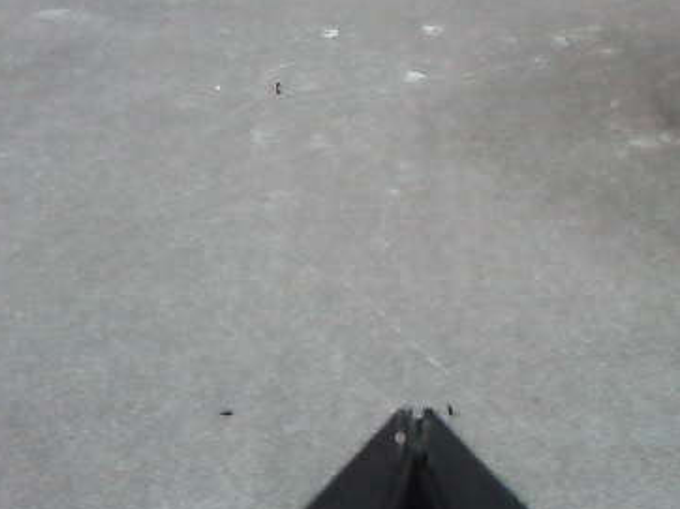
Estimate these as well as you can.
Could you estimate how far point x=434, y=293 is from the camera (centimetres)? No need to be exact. Close to 32 cm.
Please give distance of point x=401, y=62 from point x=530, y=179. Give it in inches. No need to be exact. Around 6 in.
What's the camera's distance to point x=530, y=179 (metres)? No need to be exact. Estimated at 0.39 m.
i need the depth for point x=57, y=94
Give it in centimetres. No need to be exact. Point x=57, y=94 sits about 48 cm away.
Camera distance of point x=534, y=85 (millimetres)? It's roughly 468 mm from the lens.
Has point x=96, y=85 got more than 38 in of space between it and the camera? no
